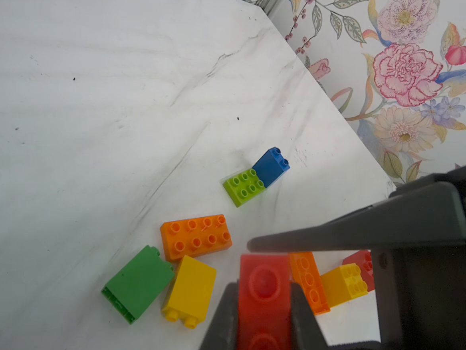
the orange long brick at pixel (196, 236) vs the red lego brick at pixel (264, 312), which is further away
the orange long brick
The length of the orange long brick at pixel (196, 236) is what? Measure in centimetres.
6.3 centimetres
